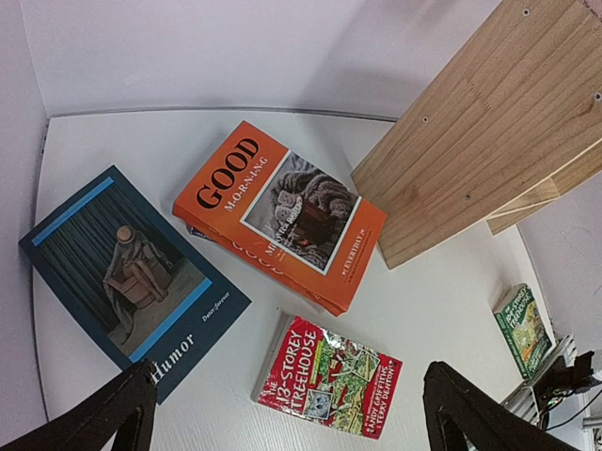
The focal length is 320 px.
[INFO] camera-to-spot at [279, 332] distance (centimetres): 42.8
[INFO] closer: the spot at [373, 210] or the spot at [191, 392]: spot at [191, 392]
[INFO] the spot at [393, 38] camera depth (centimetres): 53.3
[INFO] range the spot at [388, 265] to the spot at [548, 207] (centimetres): 59.8
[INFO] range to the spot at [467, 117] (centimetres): 36.2
